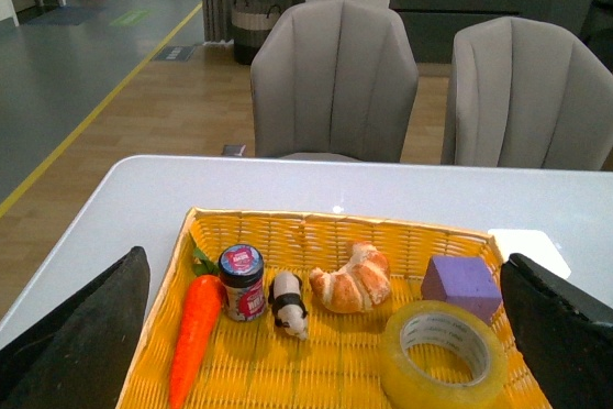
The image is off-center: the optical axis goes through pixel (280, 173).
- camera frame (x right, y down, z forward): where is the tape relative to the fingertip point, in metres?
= 0.128, 0.177, 0.270
